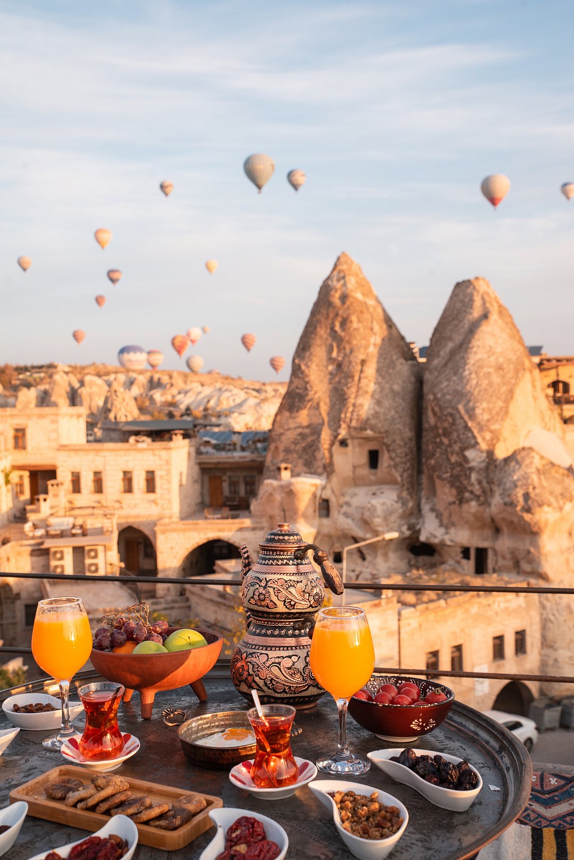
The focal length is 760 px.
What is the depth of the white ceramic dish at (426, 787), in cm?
186.6
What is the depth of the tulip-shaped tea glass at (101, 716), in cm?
210.5
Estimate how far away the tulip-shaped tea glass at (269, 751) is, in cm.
190.5
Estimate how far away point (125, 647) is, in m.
2.402
